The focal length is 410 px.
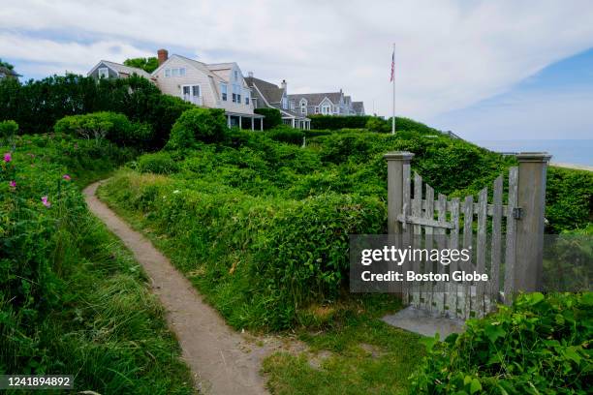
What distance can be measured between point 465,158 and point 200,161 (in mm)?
8918

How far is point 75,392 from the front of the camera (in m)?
2.78

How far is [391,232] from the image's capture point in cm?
507

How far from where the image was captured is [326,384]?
357 cm

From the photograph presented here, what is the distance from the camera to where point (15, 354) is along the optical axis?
272 cm

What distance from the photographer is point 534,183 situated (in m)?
4.02

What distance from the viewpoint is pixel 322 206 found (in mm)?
5043

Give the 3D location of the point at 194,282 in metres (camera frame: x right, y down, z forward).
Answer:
(-1.48, 1.23, 5.94)

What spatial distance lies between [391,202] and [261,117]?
38.9 metres

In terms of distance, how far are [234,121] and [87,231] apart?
36170mm

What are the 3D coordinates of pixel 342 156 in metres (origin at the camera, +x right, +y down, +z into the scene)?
(1.36, -1.21, 12.10)

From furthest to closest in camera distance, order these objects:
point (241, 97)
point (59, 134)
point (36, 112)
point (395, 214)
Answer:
point (241, 97), point (36, 112), point (59, 134), point (395, 214)

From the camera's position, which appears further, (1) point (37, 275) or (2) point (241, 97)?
(2) point (241, 97)

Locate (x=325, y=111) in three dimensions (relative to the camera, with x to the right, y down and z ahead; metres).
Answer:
(4.73, -14.20, 68.00)

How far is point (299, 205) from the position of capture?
5.17 meters

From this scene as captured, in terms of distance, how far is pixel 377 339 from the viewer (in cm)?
429

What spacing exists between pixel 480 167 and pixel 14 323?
28.4 feet

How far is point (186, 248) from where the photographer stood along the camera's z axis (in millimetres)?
7000

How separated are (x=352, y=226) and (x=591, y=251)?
102 inches

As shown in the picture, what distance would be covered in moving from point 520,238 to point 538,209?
0.34 metres

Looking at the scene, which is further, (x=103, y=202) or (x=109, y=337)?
(x=103, y=202)

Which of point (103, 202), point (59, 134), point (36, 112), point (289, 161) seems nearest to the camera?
point (103, 202)

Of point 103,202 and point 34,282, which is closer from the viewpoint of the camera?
point 34,282
